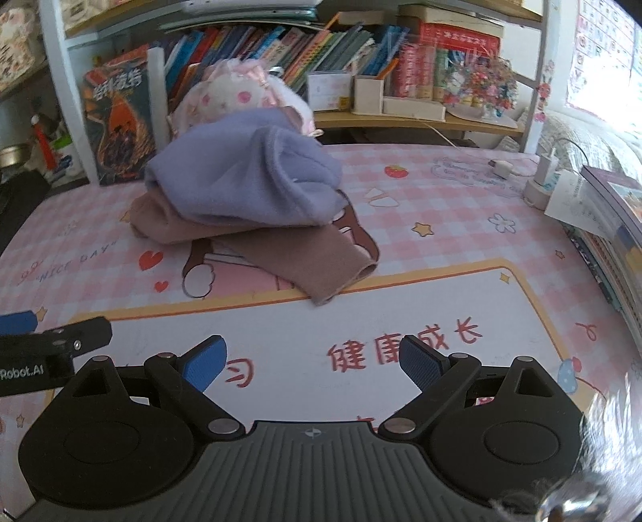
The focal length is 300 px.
What distance separates the spot at (105, 82) from the camera?
Answer: 348 millimetres
distance from the spot at (103, 155) to the spot at (543, 221)?
Answer: 734 millimetres
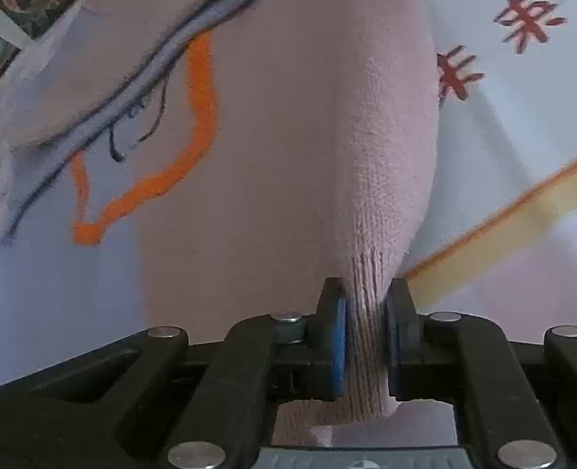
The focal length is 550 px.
What distance separates the spot at (7, 84) from the camera?
Answer: 635 millimetres
distance from the spot at (435, 327) to the spot at (138, 420)?
Answer: 54 millimetres
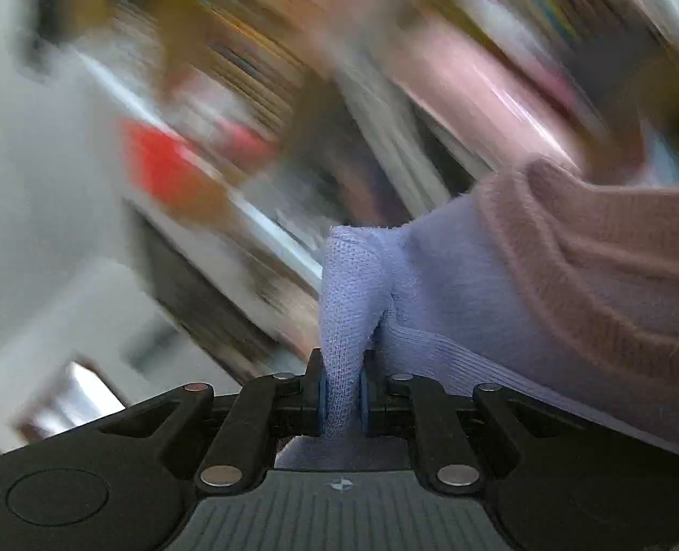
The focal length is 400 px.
What distance separates the spot at (224, 40) from the camera?
Answer: 480 millimetres
distance from the spot at (347, 185) to the spot at (224, 40)?
Answer: 276 millimetres
